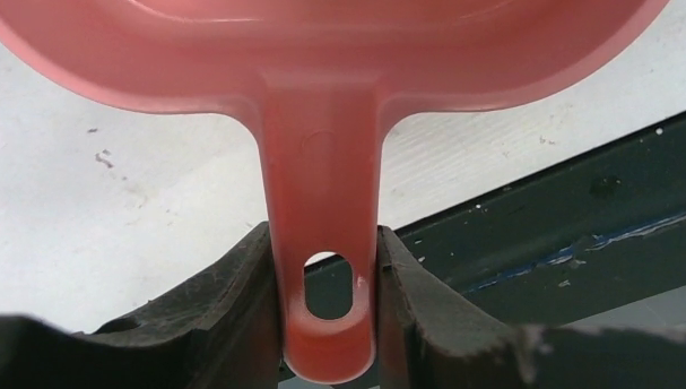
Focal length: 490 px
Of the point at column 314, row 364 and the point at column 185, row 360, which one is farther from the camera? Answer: The point at column 314, row 364
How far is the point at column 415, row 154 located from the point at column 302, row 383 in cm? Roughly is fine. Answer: 21 cm
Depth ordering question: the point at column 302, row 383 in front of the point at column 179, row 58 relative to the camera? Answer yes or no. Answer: No
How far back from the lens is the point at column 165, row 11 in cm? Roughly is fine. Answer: 12 cm
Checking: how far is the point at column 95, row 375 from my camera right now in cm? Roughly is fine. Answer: 5 cm
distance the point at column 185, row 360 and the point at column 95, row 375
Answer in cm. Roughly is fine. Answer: 2 cm
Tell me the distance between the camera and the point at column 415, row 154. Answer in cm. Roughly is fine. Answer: 22 cm
